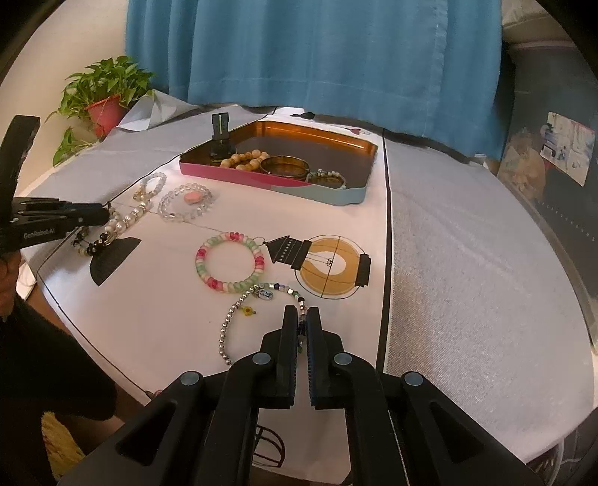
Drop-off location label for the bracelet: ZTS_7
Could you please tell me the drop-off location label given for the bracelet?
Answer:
ZTS_7
Ranking the white printed mat @ (157, 310) and the desk @ (467, 269) by distance from the camera, which comes out farther?
Answer:
The desk.
What's the distance from my viewpoint to the pink-edged metal tray @ (284, 183)?
Answer:
About 226 mm.
Please tell me the depth of the spot at (271, 217) as seen from the camera.
Answer:
About 204 mm.
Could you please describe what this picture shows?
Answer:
A gripper reaches toward a beaded bracelet on a white printed mat, with more bracelets nearby, a tray holding several items behind them, and a potted plant and a blue curtain in the background.
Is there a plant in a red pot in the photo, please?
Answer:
Yes, there is a green plant in a red pot.
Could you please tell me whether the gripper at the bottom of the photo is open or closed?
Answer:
The gripper is nearly closed, with only a narrow gap between its jaws.
Quick one: depth of the spot at (409, 246)?
Answer:
About 190 mm.
